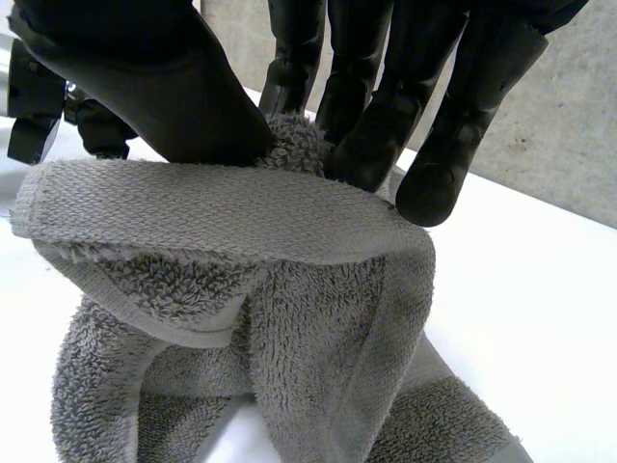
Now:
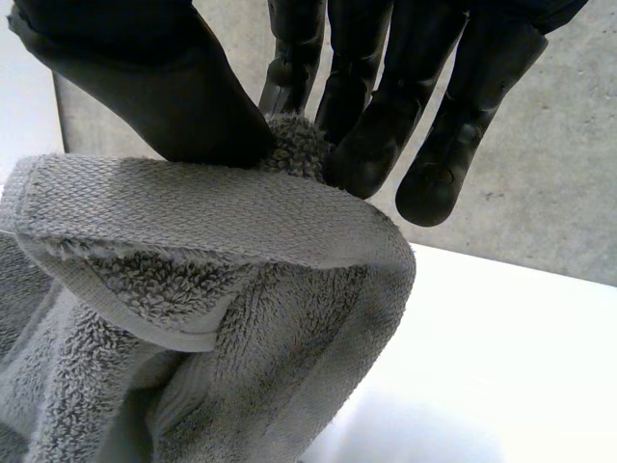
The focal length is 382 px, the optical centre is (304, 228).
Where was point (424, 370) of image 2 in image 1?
[577, 356]
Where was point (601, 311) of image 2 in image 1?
out of view
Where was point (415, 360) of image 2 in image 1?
[565, 341]
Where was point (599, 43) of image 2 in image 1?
out of view
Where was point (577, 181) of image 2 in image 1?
out of view
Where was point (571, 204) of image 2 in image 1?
out of view
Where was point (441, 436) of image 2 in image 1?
[597, 434]
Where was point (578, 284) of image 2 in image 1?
out of view
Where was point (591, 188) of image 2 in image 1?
out of view
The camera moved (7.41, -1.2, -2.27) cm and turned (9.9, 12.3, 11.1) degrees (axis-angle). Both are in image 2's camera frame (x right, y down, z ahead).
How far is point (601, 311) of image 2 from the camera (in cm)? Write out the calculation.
Match in image 1: out of view, so can't triangulate
Estimated depth ≈ 50.3 cm
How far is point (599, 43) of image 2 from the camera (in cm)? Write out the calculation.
Match in image 1: out of view, so can't triangulate
Estimated depth ≈ 49.5 cm
